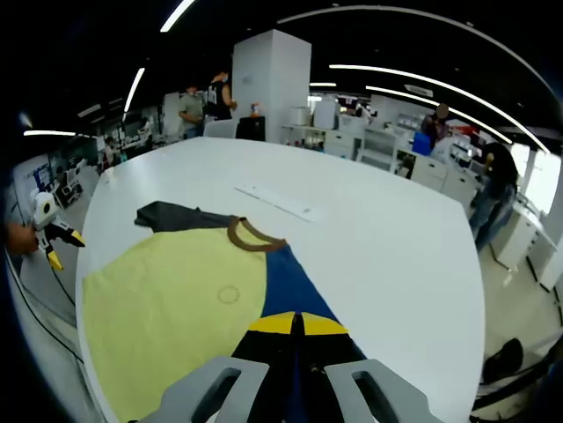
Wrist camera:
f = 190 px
Prompt: Of the surface at <167, 235> and the surface at <187, 179>, which lies nearer to the camera?
Response: surface at <167, 235>

Prompt: How far is the surface at <240, 74> from where the picture was taken? Report lengths in cm. A rough figure will do. Leave out the unit.
Response: 236

Prompt: Depth of the surface at <261, 330> from the viewer? Report lengths in cm. A rough figure will do. Leave out the unit.
Response: 8

Prompt: Is it the case that the surface at <259, 66> is closer to the camera than the surface at <164, 93>? Write 1 for yes and 0 for no.
Response: 1

Prompt: Depth of the surface at <282, 90> from the viewer? Report lengths in cm. A rough figure will do. Leave out the unit.
Response: 237

